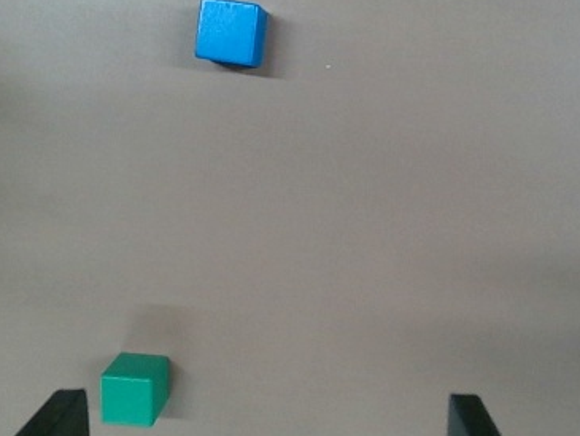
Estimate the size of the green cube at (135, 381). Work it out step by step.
Actual size ≈ 6.7 cm
Edge pixels: (135, 354), (135, 425)
Apparent size = 425 - 354 = 71 px
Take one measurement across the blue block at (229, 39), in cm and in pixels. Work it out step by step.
Actual size ≈ 5.3 cm
Edge pixels: (226, 64), (235, 0)
Apparent size = sqrt((235 - 226)^2 + (64 - 0)^2) = 65 px
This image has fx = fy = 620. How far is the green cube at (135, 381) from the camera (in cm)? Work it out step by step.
Depth = focal length * actual size / apparent size = 620 * 6.7 / 71 = 58.5 cm
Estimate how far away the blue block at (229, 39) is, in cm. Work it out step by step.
Depth = focal length * actual size / apparent size = 620 * 5.3 / 65 = 50.6 cm
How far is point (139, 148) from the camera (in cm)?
57.4
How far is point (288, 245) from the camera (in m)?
0.582
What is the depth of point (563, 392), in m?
0.592
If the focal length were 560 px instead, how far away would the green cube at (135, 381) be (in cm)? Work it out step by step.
Depth = focal length * actual size / apparent size = 560 * 6.7 / 71 = 52.8 cm
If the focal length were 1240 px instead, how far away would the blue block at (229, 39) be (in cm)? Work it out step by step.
Depth = focal length * actual size / apparent size = 1240 * 5.3 / 65 = 101.1 cm
